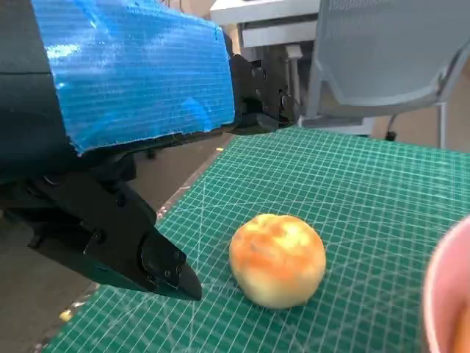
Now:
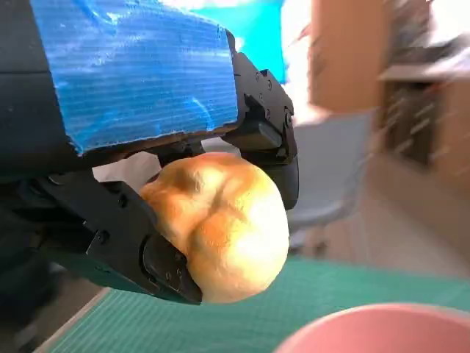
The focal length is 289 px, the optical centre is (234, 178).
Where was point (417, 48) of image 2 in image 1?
out of view
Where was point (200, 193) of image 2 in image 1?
out of view
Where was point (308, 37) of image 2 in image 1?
out of view
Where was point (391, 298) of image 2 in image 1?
out of view
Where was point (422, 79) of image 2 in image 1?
out of view
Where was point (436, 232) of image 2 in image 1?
out of view
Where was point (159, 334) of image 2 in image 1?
[270, 206]
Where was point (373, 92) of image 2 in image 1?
out of view
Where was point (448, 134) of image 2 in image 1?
out of view
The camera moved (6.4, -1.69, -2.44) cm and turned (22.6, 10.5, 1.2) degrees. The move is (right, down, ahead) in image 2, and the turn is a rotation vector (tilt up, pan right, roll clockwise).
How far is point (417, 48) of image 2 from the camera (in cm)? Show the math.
In image 1: out of view, so can't triangulate
Depth by eye ≈ 248.5 cm
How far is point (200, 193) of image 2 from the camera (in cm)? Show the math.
In image 1: out of view, so can't triangulate
Depth by eye ≈ 11.1 cm
